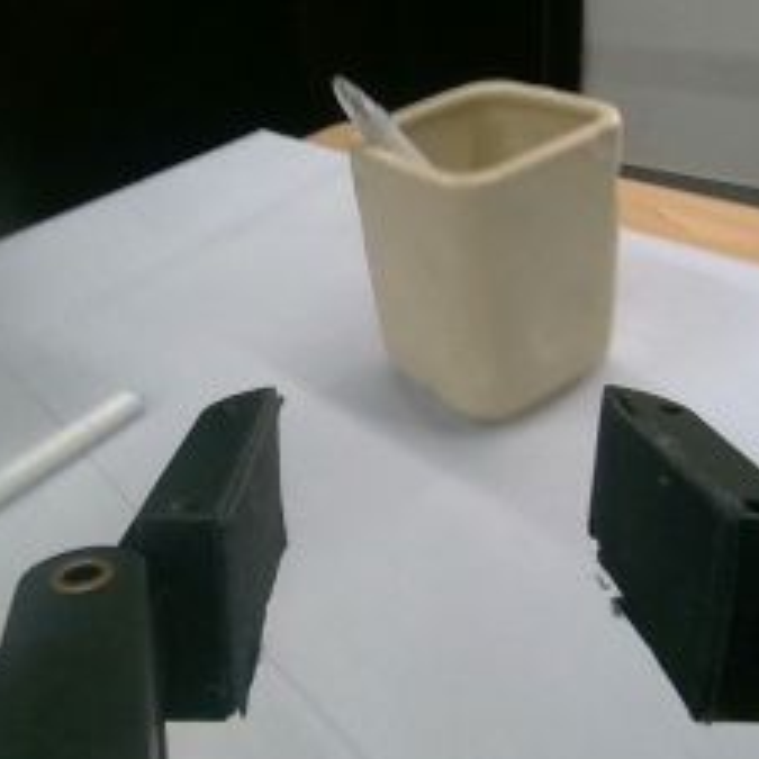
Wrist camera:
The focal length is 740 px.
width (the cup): 0.09 m.
